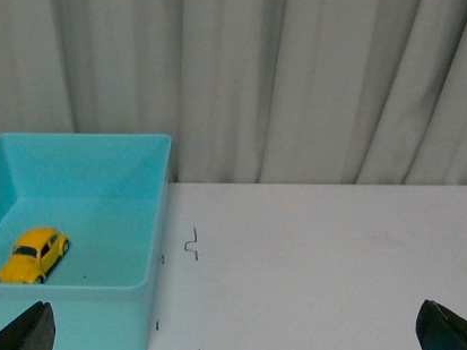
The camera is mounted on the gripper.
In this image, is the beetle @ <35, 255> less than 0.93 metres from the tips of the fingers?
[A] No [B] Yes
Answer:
B
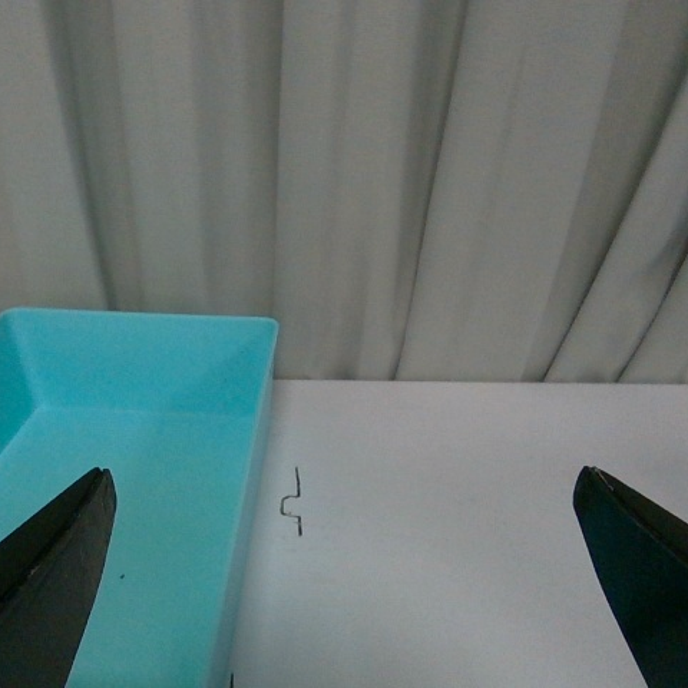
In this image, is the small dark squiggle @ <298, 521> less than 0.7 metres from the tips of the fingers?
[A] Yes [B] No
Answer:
A
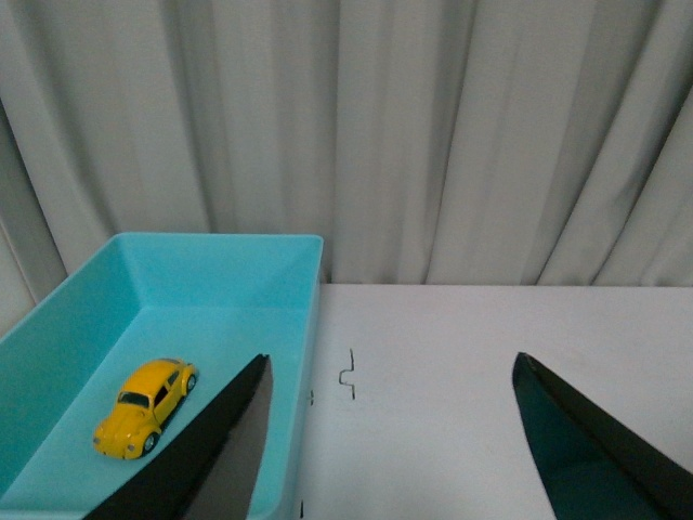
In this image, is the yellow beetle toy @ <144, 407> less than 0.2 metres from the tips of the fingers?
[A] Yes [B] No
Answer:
B
